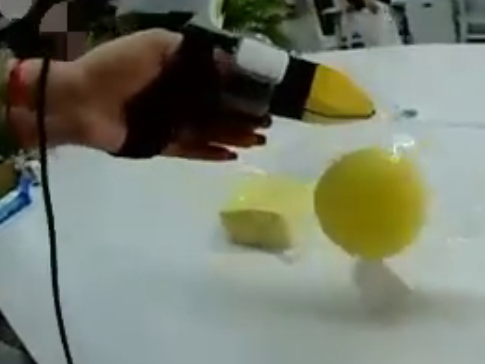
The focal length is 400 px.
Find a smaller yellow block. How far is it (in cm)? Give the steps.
Location: (267, 208)
Edge pixels: (228, 203), (306, 220)
Size in pixels = √((306 − 228)² + (220 − 203)²) = 80 px
True size ≈ 8.7 cm
Distance = focal length × true size ÷ size in pixels = 400 × 8.7 ÷ 80 = 43.5 cm
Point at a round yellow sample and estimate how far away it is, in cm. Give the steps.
Location: (372, 196)
Edge pixels: (320, 224), (423, 183)
Size in pixels = √((423 − 320)² + (224 − 183)²) = 111 px
True size ≈ 7.6 cm
Distance = focal length × true size ÷ size in pixels = 400 × 7.6 ÷ 111 = 27.4 cm
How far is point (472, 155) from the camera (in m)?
0.458
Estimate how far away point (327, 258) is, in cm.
37.5
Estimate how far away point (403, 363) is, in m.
0.260
